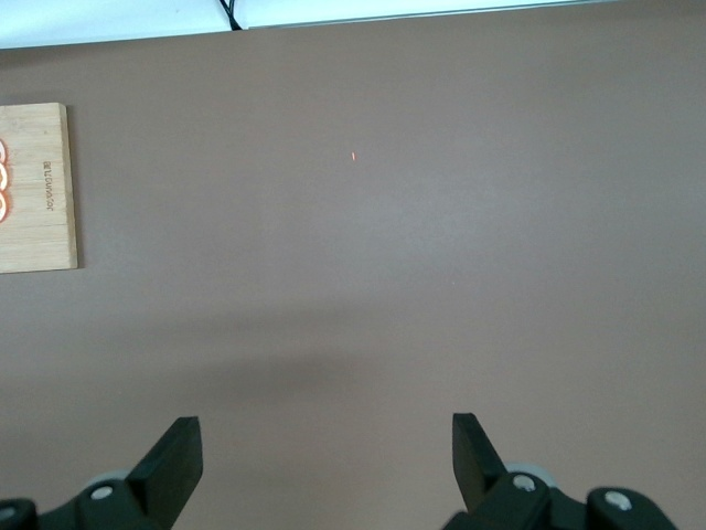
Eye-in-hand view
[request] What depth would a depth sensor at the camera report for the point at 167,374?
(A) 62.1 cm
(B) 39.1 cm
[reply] A
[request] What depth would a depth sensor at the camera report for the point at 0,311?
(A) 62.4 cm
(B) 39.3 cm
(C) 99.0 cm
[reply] A
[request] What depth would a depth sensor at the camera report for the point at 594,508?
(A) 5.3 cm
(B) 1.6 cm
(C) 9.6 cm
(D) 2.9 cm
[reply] C
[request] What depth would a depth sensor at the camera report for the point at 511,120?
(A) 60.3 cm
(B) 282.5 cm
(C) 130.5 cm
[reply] A
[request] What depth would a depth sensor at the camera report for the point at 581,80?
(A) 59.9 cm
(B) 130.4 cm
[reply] A
